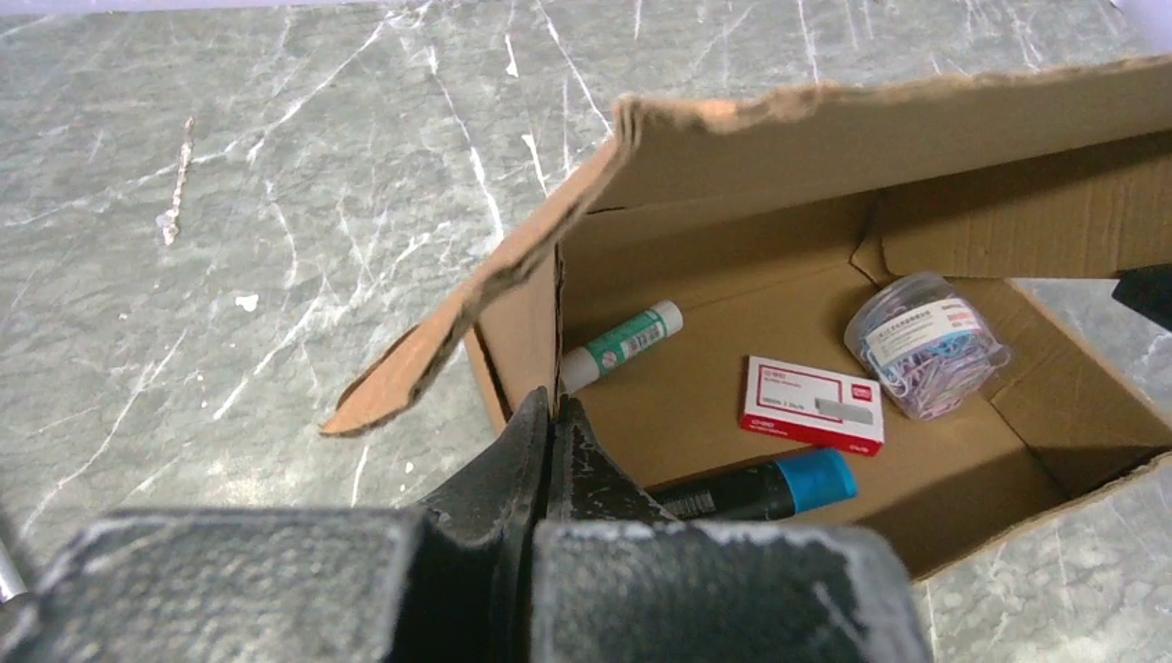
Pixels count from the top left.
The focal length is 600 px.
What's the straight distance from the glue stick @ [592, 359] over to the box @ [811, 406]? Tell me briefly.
A straight line from the glue stick @ [592, 359] to the box @ [811, 406] would be 115 millimetres long.

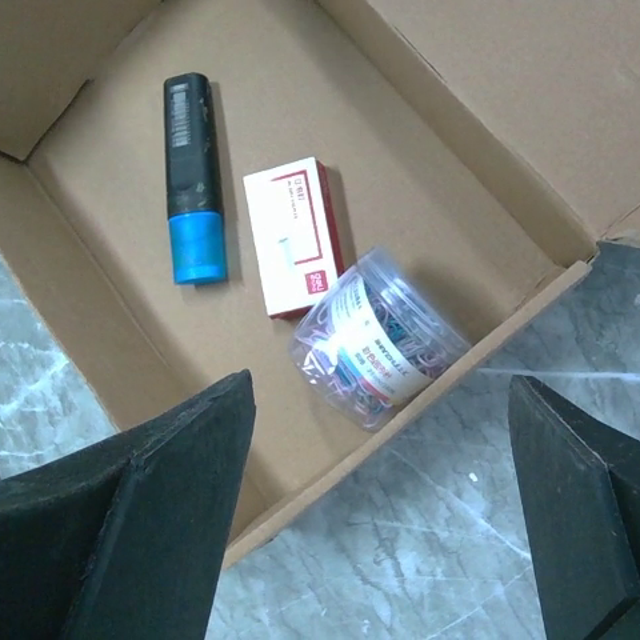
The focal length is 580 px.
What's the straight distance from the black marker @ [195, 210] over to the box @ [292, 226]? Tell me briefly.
A straight line from the black marker @ [195, 210] to the box @ [292, 226] would be 51 millimetres long.

